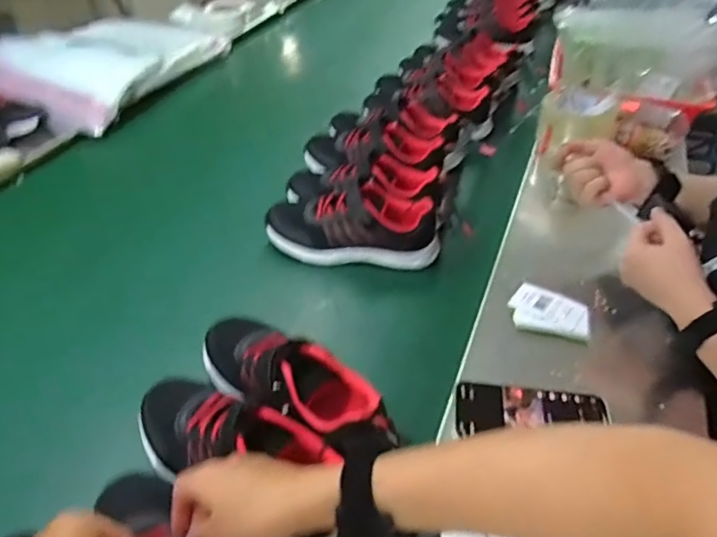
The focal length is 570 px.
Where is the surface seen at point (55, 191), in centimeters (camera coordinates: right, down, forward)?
(-49.5, -12.6, 93.2)

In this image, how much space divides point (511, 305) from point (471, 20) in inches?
37.85

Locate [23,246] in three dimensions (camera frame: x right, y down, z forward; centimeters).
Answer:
(-49.1, -3.2, 83.7)

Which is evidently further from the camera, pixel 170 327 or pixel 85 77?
pixel 85 77

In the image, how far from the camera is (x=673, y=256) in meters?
0.572

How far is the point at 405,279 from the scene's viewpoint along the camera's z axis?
2.568 ft

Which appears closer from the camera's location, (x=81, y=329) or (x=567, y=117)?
(x=81, y=329)

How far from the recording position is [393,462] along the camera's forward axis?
337 millimetres

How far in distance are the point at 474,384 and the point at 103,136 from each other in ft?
2.753

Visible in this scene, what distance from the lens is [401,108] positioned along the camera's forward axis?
96.8 centimetres

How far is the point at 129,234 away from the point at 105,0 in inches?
70.42

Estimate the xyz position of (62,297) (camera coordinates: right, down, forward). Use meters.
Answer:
(-0.417, 0.041, 0.803)

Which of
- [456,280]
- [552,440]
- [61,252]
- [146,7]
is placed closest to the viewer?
[552,440]

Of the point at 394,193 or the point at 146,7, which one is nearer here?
the point at 394,193

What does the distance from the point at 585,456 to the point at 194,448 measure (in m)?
0.339

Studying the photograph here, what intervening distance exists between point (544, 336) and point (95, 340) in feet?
1.927

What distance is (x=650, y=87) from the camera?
939 millimetres

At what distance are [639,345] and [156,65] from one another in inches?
38.84

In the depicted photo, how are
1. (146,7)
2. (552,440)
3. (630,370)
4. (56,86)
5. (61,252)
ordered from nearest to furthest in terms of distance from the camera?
(552,440), (630,370), (61,252), (56,86), (146,7)

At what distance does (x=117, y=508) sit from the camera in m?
0.473

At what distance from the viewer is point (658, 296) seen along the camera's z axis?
58.4cm

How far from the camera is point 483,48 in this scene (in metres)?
1.231

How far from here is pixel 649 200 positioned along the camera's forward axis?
0.695 metres
